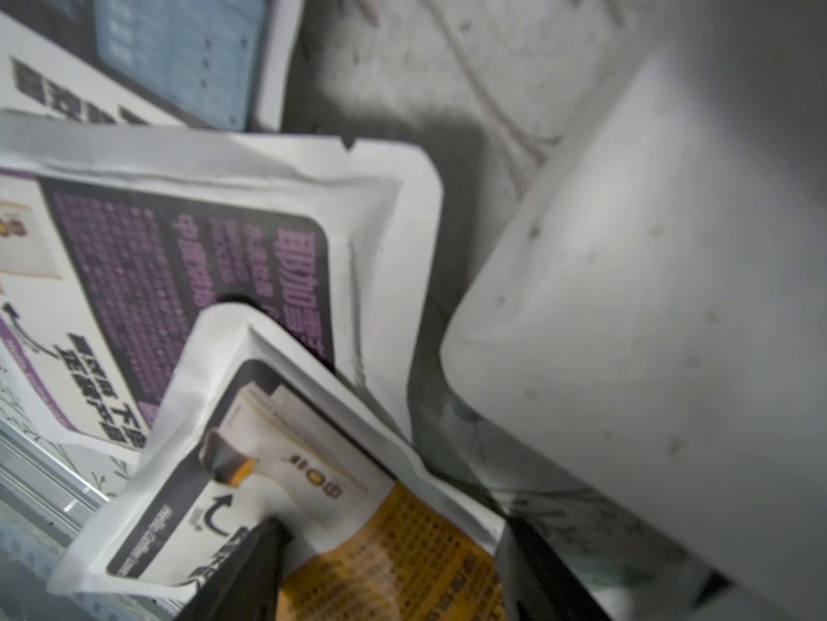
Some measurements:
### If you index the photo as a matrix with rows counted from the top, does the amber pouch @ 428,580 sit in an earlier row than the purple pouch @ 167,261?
no

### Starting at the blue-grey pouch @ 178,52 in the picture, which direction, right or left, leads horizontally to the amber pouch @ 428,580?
right

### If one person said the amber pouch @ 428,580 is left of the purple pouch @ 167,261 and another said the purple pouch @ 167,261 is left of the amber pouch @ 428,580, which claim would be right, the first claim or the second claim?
the second claim

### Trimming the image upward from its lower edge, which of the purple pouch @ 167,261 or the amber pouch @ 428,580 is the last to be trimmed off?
the purple pouch

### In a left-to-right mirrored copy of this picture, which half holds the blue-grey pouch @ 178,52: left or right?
right

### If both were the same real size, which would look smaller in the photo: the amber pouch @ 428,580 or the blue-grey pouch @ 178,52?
the amber pouch

